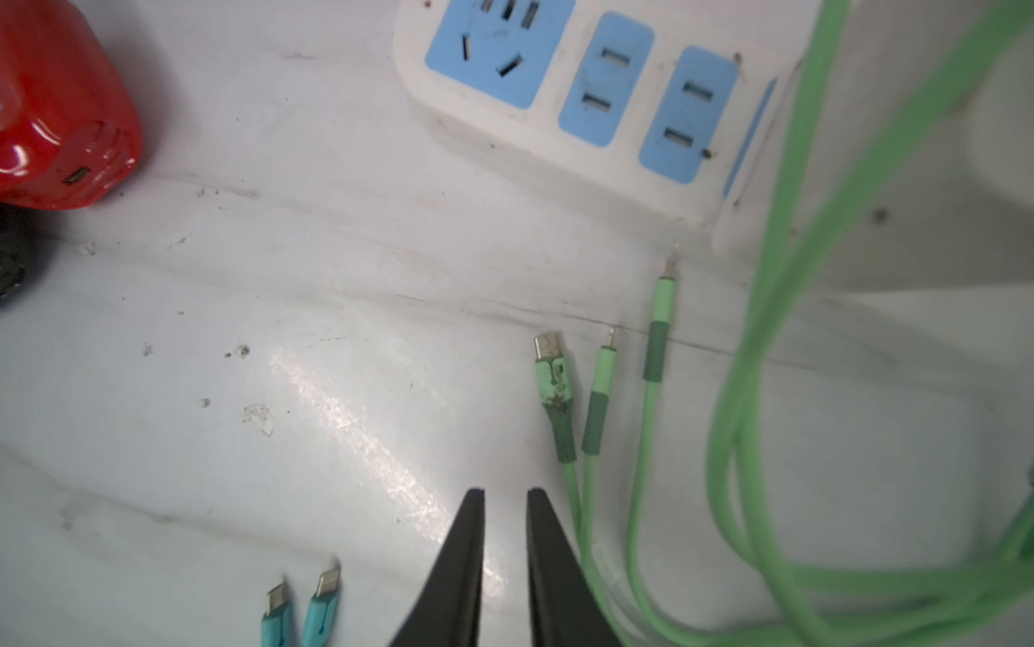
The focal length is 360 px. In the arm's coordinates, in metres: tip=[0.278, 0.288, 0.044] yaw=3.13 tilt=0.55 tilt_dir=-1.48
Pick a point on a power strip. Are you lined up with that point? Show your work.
Power strip: pixel (608, 100)
Spot straight below the gripper: (513, 473)
Gap right in the picture ≈ 0.028 m
Gap up in the picture ≈ 0.105 m
Picture right, in the arm's axes = (cos(yaw), sin(yaw)) = (cos(3.13), sin(3.13)) = (-1.000, 0.012)
Picture up, in the arm's axes = (-sin(yaw), cos(yaw)) = (-0.012, -1.000)
Move = gap right × picture right + gap up × picture up = 0.028 × (-1.000, 0.012) + 0.105 × (-0.012, -1.000) = (-0.029, -0.105) m
Target = tip + move = (0.278, 0.288) + (-0.029, -0.105) = (0.249, 0.183) m
Length of the move = √((-0.029)² + (-0.105)²) = 0.109 m
Lined up (within 0.02 m)? 0.109 ≥ 0.02, so no
